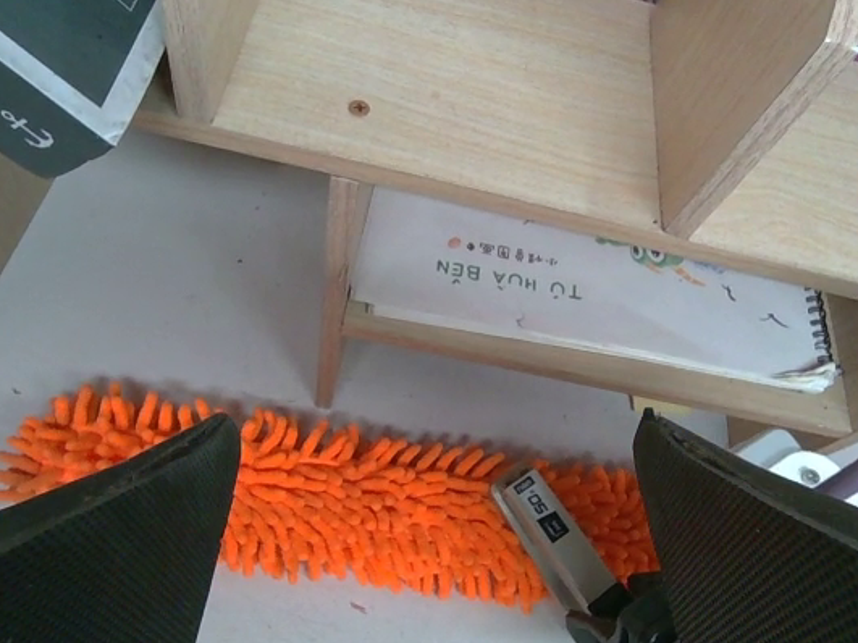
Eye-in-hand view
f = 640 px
How deep is the silver stapler relative to the fingertips, in the gripper's pointing direction? Use a full sentence.
In the gripper's forward direction, the gap from the tips to the silver stapler measures 7.6 cm.
gripper to the silver stapler: go left or go right? Use a full sentence.
The silver stapler lies to the gripper's right.
Ignoring left-right and up-down, how far ahead of the fingers along the gripper's axis is the spiral book? Use a full sentence.
The approach depth from the fingertips to the spiral book is about 18.0 cm.
From fingertips to the fluffy orange duster, what's the distance? Use a full sentence.
Measured at the fingertips, my distance to the fluffy orange duster is 26.1 cm.
Please report the left/right offset of the spiral book from the gripper. Use a full sentence.
The left/right gap between the gripper fingers and the spiral book measures 8.6 cm right.
What is the current distance between the fingertips and the light wooden bookshelf? Use a full sentence.
The light wooden bookshelf is located 17.3 cm from the end effector's fingertips.
